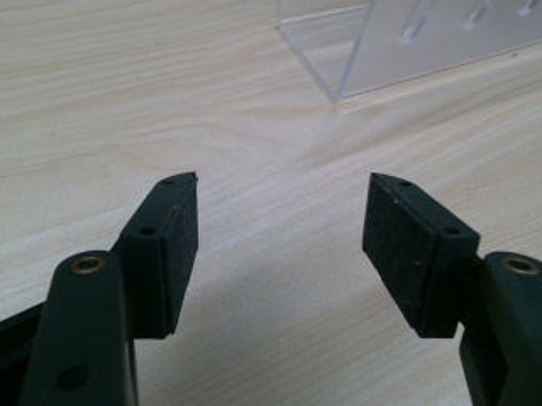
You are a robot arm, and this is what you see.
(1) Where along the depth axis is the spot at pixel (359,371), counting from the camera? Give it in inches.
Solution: About 4.8 in.
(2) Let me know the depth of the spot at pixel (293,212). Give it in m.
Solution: About 0.151 m.
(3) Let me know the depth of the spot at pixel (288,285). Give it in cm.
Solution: About 13.4 cm.
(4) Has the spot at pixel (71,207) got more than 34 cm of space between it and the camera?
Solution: No.
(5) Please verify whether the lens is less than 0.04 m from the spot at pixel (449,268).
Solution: No.
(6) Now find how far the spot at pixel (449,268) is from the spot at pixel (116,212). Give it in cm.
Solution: About 11.6 cm.
